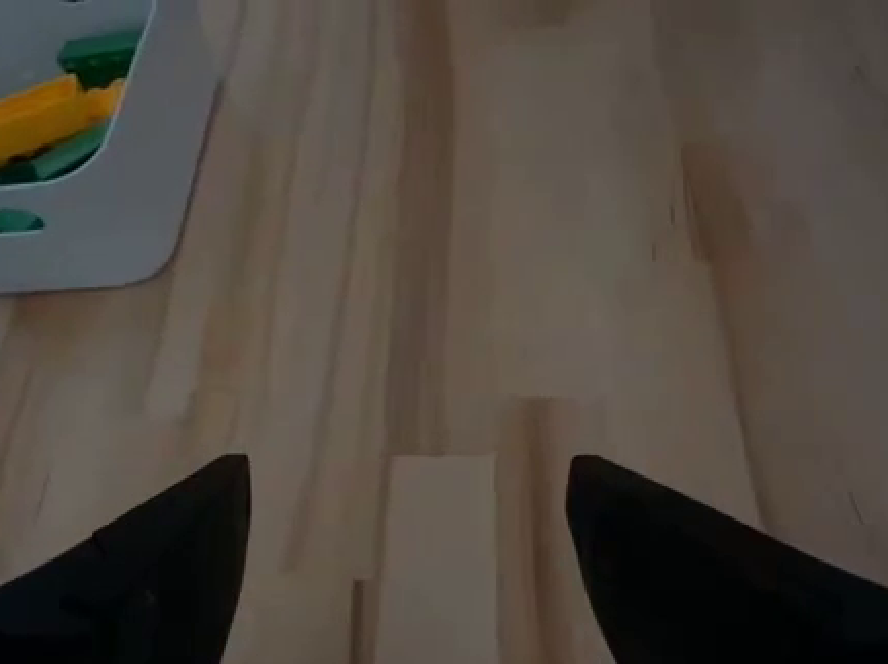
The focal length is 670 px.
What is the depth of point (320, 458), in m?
0.282
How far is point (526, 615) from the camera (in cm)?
23.5
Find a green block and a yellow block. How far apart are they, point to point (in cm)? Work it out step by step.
Green block: at (97, 58), depth ≈ 40.8 cm
Yellow block: at (33, 119), depth ≈ 36.3 cm
Gap across the image ≈ 5.8 cm
Depth gap = 40.8 - 36.3 = 4.5 cm
Straight-line distance = sqrt(gap across the image^2 + depth gap^2) = sqrt(5.8^2 + 4.5^2) = 7.3 cm
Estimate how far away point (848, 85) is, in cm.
32.2
